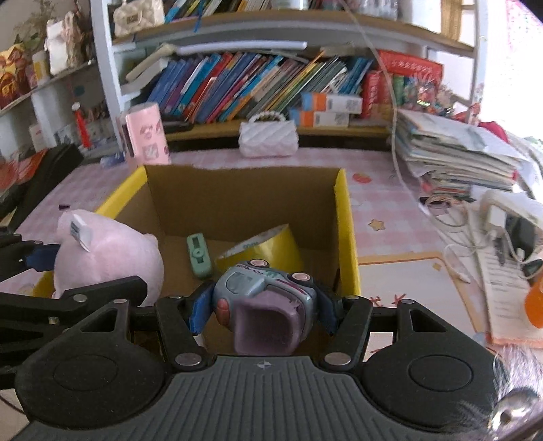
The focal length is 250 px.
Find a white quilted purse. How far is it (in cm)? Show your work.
Position in the image: (261, 138)
Edge pixels: (239, 135), (297, 133)
Size in the image = √((297 − 239)² + (135 − 133)²) = 58 px
Physical size ≈ 12.2 cm
Distance from the camera = focal length × physical size ÷ size in the image = 250 × 12.2 ÷ 58 = 52.6 cm
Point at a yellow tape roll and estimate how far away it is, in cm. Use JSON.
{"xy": [274, 245], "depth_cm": 21.8}
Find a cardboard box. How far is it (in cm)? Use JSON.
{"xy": [172, 203], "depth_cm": 31.6}
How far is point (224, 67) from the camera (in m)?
0.542
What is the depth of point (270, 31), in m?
0.534
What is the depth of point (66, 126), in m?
0.699
